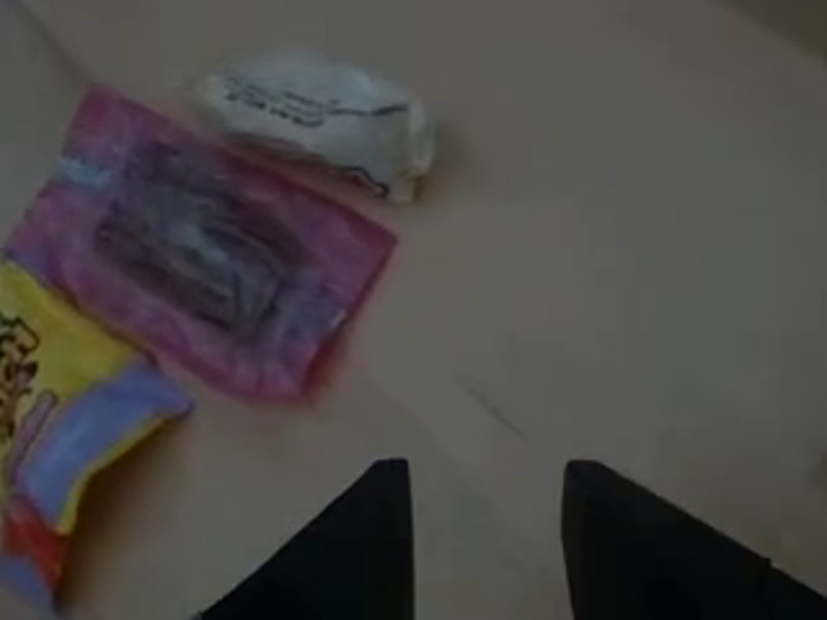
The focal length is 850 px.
**Question:** On the screen, to get to the pink packet at pixel (197, 251), which vertical direction does the yellow wrapper at pixel (50, 396) need to take?
**Answer:** up

**Question:** Seen in the photo, is the yellow wrapper at pixel (50, 396) positioned left or right of the pink packet at pixel (197, 251)?
**Answer:** left

